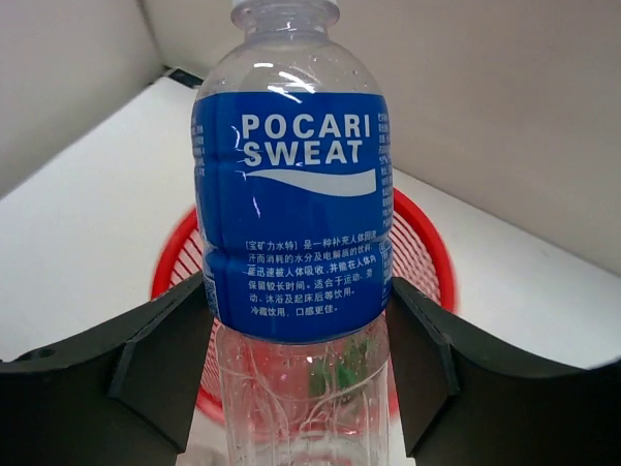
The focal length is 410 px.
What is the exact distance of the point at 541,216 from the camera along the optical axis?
22.62 inches

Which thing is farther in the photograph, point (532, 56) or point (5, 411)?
point (532, 56)

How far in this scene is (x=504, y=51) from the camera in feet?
1.434

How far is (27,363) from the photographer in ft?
0.224

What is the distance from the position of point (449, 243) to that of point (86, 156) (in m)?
0.649

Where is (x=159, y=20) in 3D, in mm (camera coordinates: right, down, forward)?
(-286, -405, 776)

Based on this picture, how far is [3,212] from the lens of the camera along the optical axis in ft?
2.205

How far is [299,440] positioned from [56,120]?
0.795 metres

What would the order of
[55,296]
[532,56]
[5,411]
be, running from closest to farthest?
[5,411] → [532,56] → [55,296]

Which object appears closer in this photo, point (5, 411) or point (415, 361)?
point (5, 411)

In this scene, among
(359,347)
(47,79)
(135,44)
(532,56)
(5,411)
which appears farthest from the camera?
(135,44)

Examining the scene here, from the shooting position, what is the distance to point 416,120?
1.903ft

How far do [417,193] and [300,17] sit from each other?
0.576 metres

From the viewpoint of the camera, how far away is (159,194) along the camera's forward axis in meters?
0.682

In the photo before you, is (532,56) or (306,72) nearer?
(306,72)

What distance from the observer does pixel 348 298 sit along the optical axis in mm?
116

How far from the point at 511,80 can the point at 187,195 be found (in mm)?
500

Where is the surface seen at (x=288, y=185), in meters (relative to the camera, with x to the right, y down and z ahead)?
(-0.006, -0.012, 0.105)

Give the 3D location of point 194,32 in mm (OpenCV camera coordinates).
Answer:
(-211, -365, 744)

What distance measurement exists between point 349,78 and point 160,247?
572 mm

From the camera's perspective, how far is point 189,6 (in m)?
0.703

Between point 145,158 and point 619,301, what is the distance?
2.563ft

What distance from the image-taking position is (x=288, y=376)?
12.9cm
